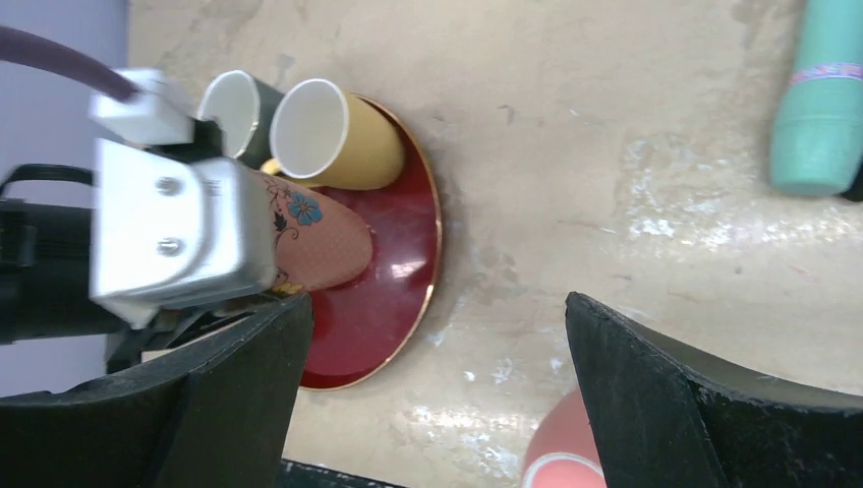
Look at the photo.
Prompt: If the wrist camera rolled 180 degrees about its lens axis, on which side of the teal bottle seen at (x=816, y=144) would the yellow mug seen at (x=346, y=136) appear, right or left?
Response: Right

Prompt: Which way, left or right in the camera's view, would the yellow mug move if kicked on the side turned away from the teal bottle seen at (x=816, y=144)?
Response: Right

